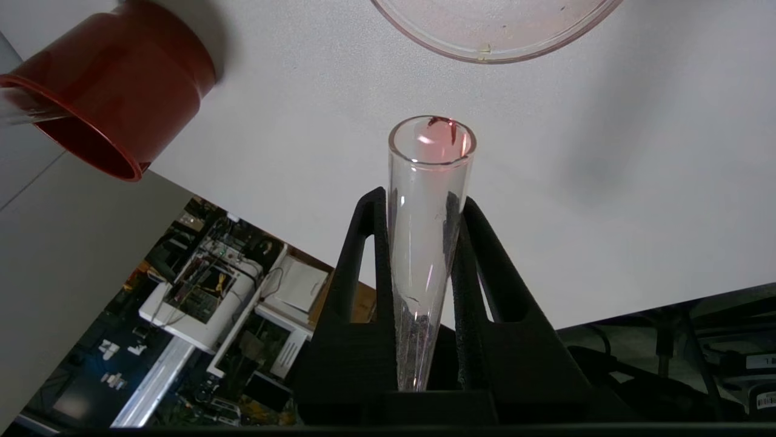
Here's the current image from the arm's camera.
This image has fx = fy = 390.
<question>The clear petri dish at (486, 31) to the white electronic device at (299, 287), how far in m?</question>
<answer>Best guess: 2.714 meters.</answer>
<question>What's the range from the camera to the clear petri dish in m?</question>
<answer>Maybe 0.140 meters.</answer>
